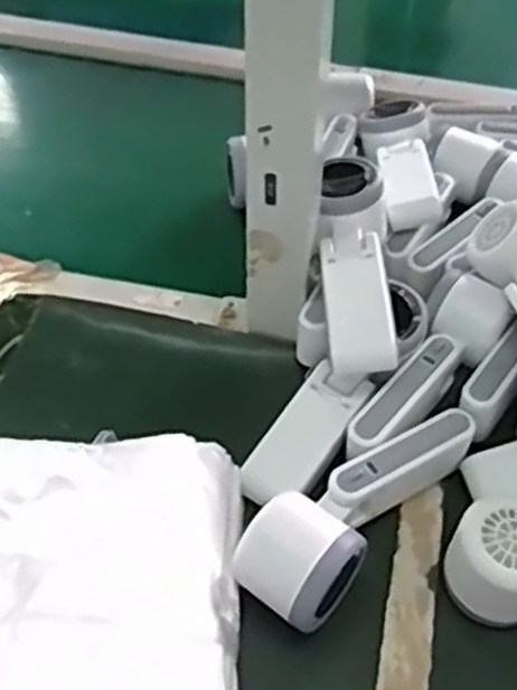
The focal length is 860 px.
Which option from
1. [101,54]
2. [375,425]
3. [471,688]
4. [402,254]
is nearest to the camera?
[471,688]

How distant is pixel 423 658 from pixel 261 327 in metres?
0.239

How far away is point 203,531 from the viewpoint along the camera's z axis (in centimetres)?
47.4

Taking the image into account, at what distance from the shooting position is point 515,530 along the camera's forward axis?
46.3 centimetres

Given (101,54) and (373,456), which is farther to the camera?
(101,54)

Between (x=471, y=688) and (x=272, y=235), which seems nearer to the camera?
(x=471, y=688)

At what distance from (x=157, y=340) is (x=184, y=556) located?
0.176 meters

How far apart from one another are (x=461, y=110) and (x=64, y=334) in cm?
39.7

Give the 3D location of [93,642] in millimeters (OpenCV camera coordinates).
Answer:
(-79, 143, 433)

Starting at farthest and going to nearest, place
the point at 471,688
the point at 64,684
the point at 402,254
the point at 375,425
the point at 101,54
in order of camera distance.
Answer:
the point at 101,54, the point at 402,254, the point at 375,425, the point at 471,688, the point at 64,684

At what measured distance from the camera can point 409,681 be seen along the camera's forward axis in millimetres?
467

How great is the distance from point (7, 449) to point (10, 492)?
29 mm

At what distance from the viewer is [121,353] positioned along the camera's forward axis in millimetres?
587

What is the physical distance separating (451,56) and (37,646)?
990 millimetres

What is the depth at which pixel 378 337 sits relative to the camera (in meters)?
0.515

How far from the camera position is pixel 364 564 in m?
0.505

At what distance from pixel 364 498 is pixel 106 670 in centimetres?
16.1

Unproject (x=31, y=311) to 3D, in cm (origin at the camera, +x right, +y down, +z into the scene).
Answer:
(-15.7, -2.4, 61.5)

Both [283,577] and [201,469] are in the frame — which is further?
[201,469]

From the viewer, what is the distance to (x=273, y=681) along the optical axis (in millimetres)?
468

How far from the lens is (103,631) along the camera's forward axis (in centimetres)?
43.7

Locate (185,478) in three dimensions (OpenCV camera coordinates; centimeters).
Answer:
(-4.0, 7.4, 49.2)

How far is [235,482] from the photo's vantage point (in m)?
0.515
